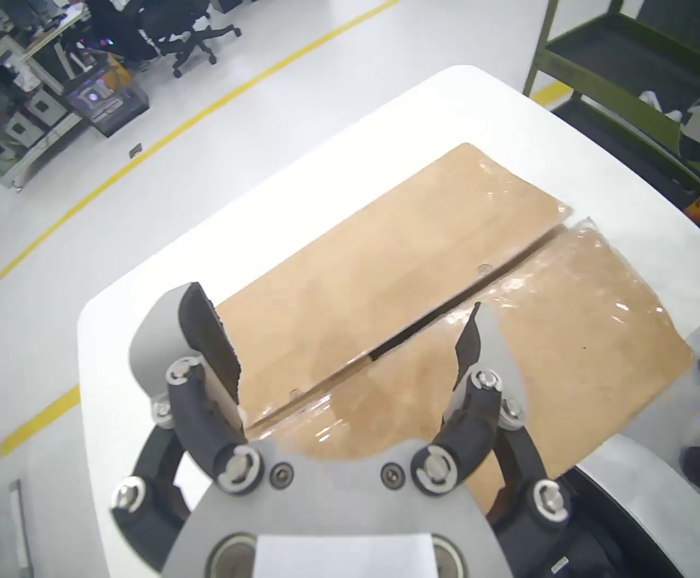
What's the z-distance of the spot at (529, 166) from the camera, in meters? 0.397 m
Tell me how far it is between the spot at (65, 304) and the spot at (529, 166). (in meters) 2.223 m
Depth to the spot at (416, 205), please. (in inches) 9.0 in
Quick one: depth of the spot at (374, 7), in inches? 70.7 in
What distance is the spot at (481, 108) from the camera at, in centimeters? 45.7 cm
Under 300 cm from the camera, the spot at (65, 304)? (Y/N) Y
